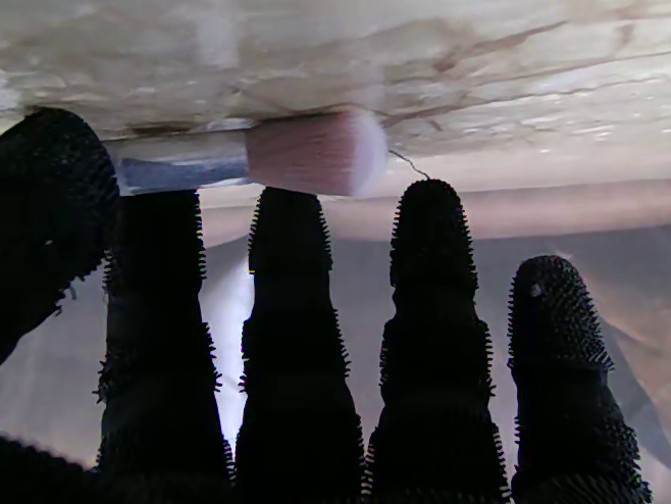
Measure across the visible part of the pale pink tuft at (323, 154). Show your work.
True span ≈ 2.7 cm
Opposite edges: (249, 162), (387, 149)
Span in pixels = √((387 − 249)² + (162 − 149)²) = 139 px
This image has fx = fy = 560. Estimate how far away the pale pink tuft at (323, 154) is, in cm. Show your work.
Depth = focal length × true span ÷ span in pixels = 560 × 2.7 ÷ 139 = 10.9 cm
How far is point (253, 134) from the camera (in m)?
0.11
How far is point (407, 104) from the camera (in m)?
0.10
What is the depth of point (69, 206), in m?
0.07
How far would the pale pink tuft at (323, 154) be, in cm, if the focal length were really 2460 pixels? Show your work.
Depth = focal length × true span ÷ span in pixels = 2460 × 2.7 ÷ 139 = 47.8 cm
